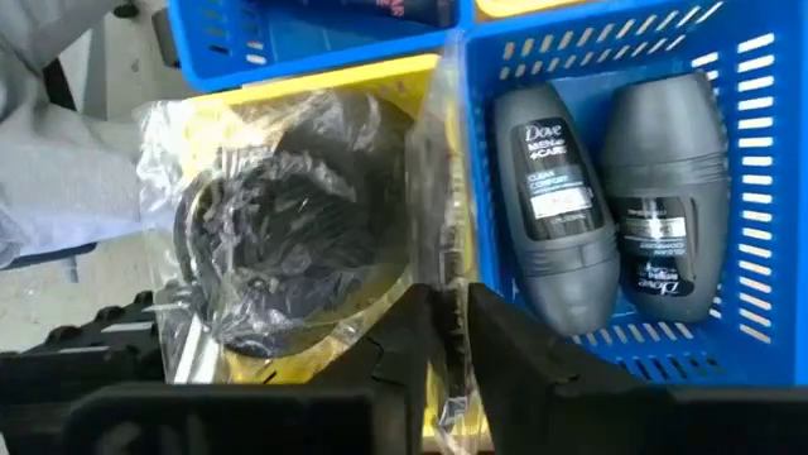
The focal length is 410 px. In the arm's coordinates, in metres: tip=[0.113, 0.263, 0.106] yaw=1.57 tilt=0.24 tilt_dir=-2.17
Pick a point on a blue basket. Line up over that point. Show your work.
Blue basket: at (599, 46)
Going straight down, the gripper lands at: (445, 300)
Gap right in the picture ≈ 0.050 m
Gap up in the picture ≈ 0.078 m
Picture right, in the arm's axes = (cos(yaw), sin(yaw)) = (cos(1.57), sin(1.57)) = (0.001, 1.000)
Picture up, in the arm's axes = (-sin(yaw), cos(yaw)) = (-1.000, 0.001)
Move = gap right * picture right + gap up * picture up = 0.050 * (0.001, 1.000) + 0.078 * (-1.000, 0.001) = (-0.078, 0.050) m
New position = tip + move = (0.113, 0.263) + (-0.078, 0.050) = (0.035, 0.313) m
Distance to move = sqrt((-0.078)^2 + 0.050^2) = 0.093 m
Lined up before moving (within 0.02 m)? 0.093 >= 0.02, so no
